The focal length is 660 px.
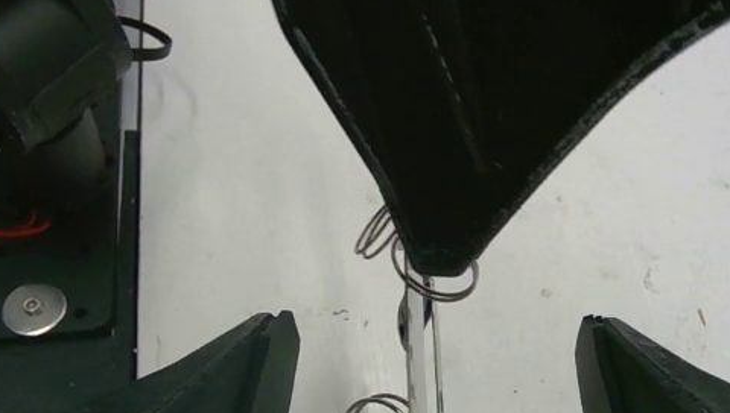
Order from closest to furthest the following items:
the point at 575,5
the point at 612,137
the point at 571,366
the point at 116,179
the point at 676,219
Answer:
the point at 575,5
the point at 571,366
the point at 116,179
the point at 676,219
the point at 612,137

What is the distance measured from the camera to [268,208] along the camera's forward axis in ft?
1.365

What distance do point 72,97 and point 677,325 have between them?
36.3cm

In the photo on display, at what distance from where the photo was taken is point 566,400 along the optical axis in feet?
1.204

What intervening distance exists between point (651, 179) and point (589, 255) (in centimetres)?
9.3

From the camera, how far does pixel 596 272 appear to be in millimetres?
419

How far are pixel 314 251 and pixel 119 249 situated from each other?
0.354 feet

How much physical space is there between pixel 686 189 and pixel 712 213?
0.026 m

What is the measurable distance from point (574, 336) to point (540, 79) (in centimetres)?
31.9

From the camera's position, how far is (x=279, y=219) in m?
0.412

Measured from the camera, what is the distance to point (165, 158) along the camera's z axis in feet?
1.402

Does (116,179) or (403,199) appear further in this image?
(116,179)

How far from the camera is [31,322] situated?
13.90 inches

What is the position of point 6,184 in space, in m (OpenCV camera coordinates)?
(-0.179, -0.010, 0.358)

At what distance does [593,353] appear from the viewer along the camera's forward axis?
0.428ft

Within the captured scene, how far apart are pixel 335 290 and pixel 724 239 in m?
0.283

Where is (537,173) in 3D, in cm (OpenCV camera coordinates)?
(3.2, -0.6, 11.9)

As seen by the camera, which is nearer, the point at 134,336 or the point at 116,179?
the point at 134,336

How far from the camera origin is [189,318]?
37.1 centimetres

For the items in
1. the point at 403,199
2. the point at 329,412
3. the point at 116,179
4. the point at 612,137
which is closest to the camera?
the point at 403,199

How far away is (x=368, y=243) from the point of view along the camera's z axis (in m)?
0.402

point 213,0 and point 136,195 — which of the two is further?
point 213,0

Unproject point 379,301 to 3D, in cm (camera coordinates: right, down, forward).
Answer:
(1.0, 5.6, 38.9)
